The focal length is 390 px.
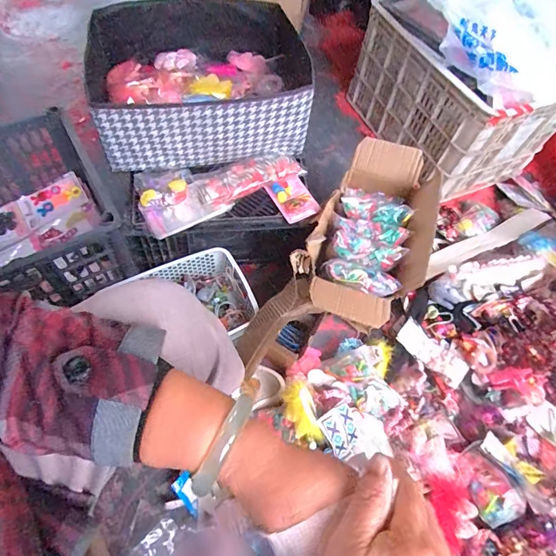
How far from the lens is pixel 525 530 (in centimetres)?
70.2

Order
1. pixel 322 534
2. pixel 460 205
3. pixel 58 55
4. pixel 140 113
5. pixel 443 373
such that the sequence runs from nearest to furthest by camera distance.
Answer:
pixel 322 534 → pixel 140 113 → pixel 443 373 → pixel 460 205 → pixel 58 55

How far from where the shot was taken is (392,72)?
40.75 inches

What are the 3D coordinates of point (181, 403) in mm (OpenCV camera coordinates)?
(-69, 88, 282)

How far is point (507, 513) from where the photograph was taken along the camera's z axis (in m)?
0.68

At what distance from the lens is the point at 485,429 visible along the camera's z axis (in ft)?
2.53

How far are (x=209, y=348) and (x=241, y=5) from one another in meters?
0.81

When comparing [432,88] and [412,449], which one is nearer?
[412,449]

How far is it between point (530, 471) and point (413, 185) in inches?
22.63

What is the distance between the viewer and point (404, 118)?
1062mm

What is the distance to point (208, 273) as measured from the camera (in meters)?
0.88

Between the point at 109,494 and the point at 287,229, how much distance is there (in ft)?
1.90

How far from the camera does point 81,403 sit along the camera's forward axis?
268 millimetres

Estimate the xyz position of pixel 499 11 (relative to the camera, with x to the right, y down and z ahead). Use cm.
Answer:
(47.3, -57.2, 83.3)

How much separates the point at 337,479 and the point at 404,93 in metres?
1.03

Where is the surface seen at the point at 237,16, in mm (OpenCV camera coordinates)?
(-94, -599, 862)

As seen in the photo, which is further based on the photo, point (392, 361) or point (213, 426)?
point (392, 361)

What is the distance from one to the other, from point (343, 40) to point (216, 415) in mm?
1610

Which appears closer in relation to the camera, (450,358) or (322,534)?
(322,534)

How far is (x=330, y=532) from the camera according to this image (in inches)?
10.16

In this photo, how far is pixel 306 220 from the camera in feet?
2.60

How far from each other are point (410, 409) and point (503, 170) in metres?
0.74

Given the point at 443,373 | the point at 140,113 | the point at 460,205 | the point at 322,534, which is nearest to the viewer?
the point at 322,534
